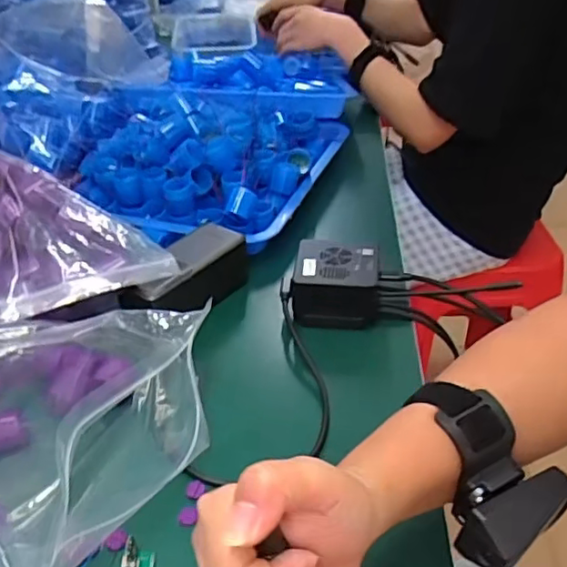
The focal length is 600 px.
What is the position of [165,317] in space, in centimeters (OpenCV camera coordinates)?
(-9.3, 3.0, 47.6)

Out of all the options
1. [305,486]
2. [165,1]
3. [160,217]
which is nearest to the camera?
[305,486]

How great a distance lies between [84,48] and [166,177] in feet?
0.859

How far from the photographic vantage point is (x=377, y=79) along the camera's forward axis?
1.000m

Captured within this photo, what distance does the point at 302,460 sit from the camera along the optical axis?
0.251 metres

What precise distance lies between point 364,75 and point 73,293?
69.9cm

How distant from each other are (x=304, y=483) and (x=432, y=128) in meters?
0.811

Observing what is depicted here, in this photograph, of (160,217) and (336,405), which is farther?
(160,217)

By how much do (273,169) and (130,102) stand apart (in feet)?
0.779

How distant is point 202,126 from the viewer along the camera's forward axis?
2.465ft

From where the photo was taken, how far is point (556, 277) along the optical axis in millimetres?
1179

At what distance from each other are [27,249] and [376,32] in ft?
3.361

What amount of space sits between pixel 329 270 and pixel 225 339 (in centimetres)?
11.6

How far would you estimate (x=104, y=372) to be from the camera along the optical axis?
479 millimetres

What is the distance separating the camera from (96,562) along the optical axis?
1.174 feet

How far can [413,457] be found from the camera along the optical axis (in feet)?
0.949

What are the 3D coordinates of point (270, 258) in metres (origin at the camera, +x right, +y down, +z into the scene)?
(-0.013, -0.021, 0.671)

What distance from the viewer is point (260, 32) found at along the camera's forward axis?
1.254 meters

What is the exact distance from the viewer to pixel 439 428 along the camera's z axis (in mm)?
301

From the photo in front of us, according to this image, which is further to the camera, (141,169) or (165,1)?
(165,1)

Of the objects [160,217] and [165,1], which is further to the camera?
[165,1]

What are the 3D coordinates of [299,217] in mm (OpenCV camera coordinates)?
(20, -69, 727)

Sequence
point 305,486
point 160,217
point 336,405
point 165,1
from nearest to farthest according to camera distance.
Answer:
point 305,486
point 336,405
point 160,217
point 165,1
